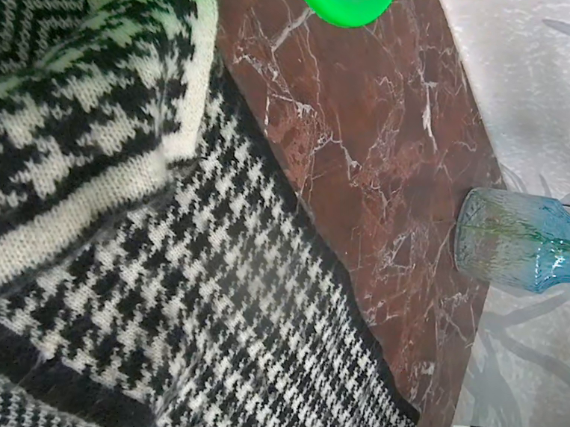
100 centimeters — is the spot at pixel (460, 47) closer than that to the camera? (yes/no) yes
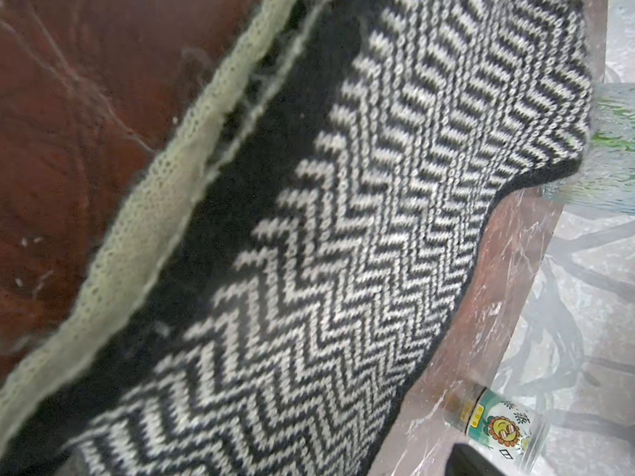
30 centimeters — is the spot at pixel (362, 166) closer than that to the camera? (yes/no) yes
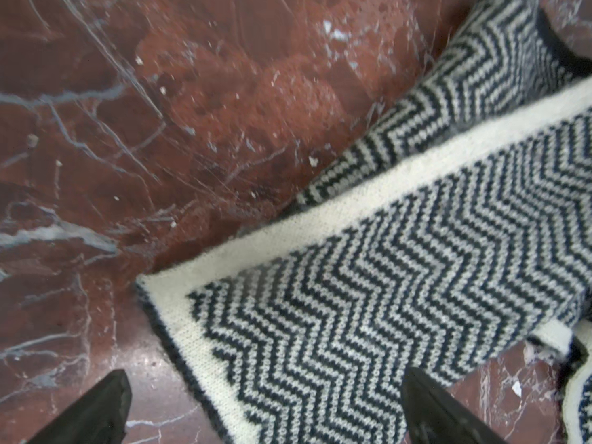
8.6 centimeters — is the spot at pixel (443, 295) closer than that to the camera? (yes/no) no
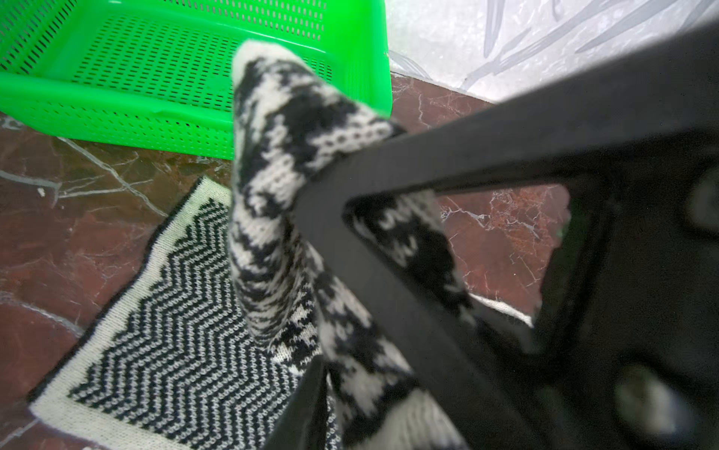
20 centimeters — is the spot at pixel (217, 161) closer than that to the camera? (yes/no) no
